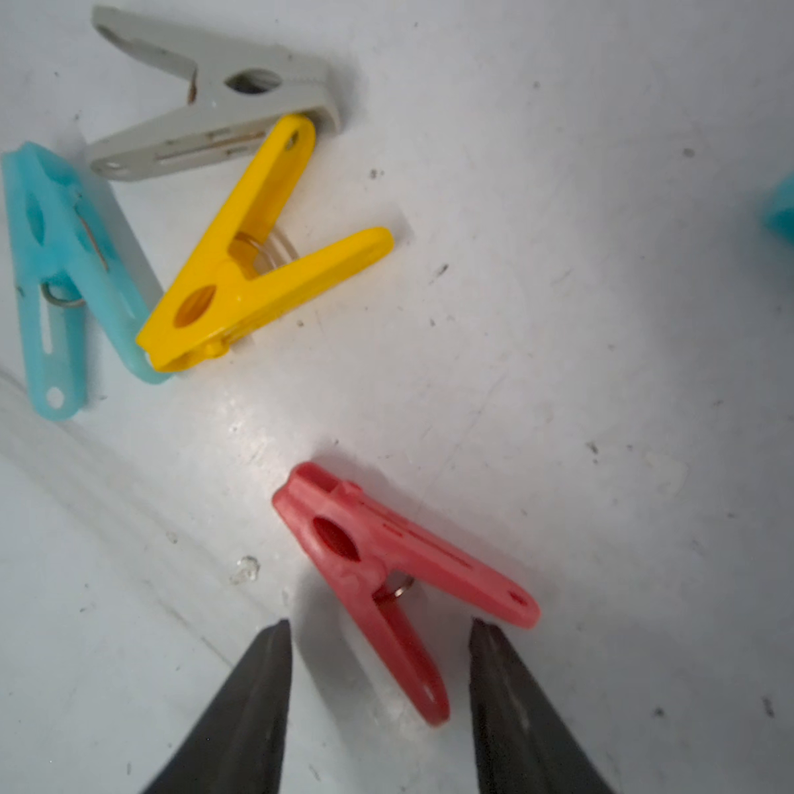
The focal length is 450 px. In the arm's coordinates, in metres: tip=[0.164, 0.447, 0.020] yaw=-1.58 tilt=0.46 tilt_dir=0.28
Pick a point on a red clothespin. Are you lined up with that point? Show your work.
Red clothespin: pixel (358, 541)
Going straight down, the gripper lands at: (385, 650)
Offset right in the picture ≈ -0.005 m
Offset up in the picture ≈ 0.023 m
Picture right, in the arm's axes = (cos(yaw), sin(yaw)) = (cos(-1.58), sin(-1.58)) = (-0.009, -1.000)
Picture up, in the arm's axes = (-sin(yaw), cos(yaw)) = (1.000, -0.009)
Move = offset right × picture right + offset up × picture up = -0.005 × (-0.009, -1.000) + 0.023 × (1.000, -0.009) = (0.023, 0.005) m
Goal = tip + move = (0.164, 0.447) + (0.023, 0.005) = (0.187, 0.452) m
Distance to move = √(0.023² + 0.005²) = 0.024 m
Lined up (within 0.02 m)? 0.024 ≥ 0.02, so no
